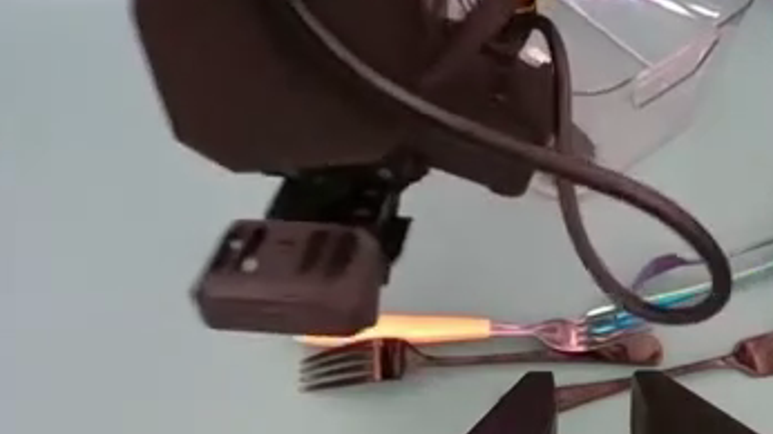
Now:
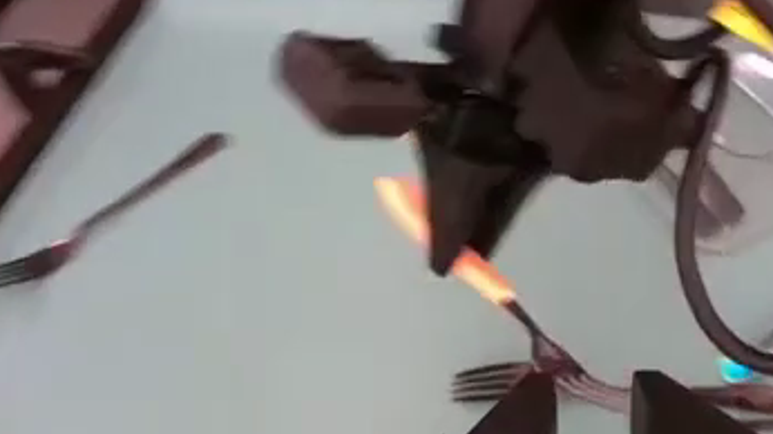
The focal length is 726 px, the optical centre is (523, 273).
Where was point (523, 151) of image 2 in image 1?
moved
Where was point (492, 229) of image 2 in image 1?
moved
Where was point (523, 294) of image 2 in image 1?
hidden
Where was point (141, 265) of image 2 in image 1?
out of view
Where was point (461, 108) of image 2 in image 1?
moved
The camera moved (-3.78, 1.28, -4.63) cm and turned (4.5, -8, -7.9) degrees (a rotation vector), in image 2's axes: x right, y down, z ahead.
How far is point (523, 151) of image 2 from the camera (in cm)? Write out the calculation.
In image 1: it moved, so can't triangulate
Depth by eye ≈ 29.7 cm
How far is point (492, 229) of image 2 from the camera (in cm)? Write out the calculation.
In image 1: it moved, so can't triangulate
Depth by eye ≈ 32.9 cm
